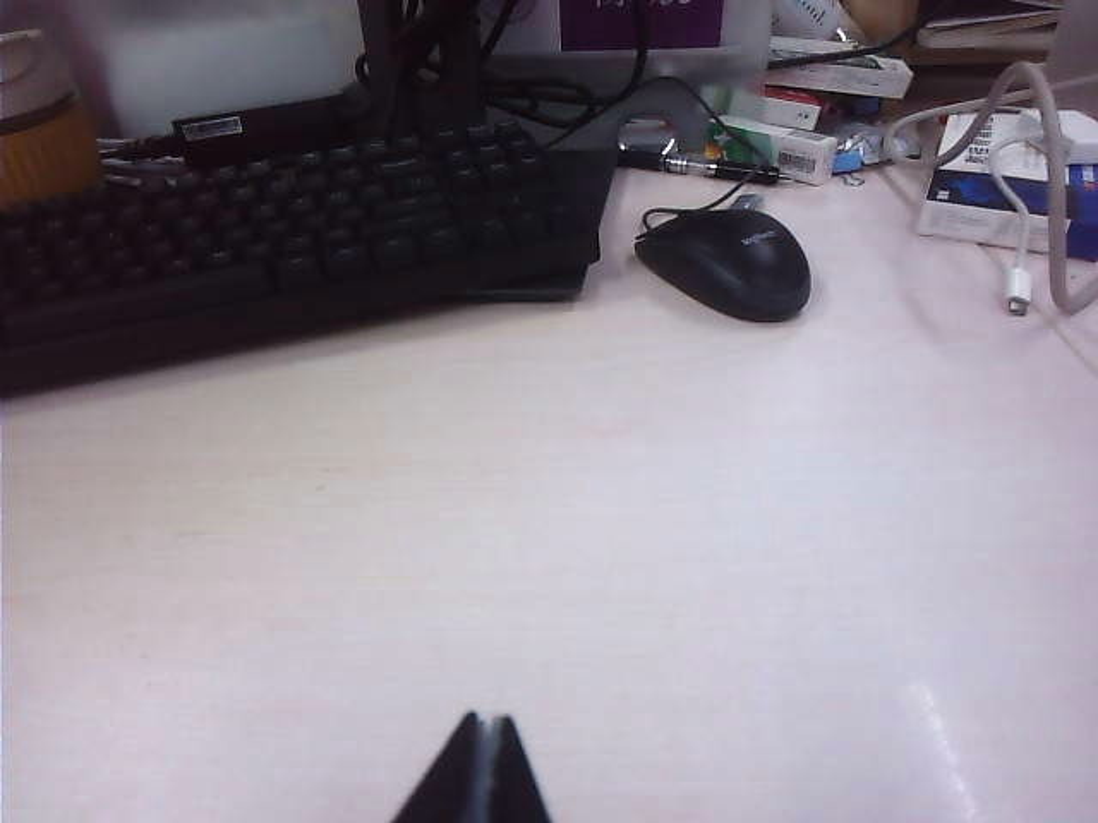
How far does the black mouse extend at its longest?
9.0 cm

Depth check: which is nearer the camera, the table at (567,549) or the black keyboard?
The table

